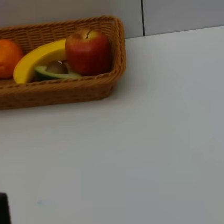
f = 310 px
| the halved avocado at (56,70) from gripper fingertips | 436 mm |
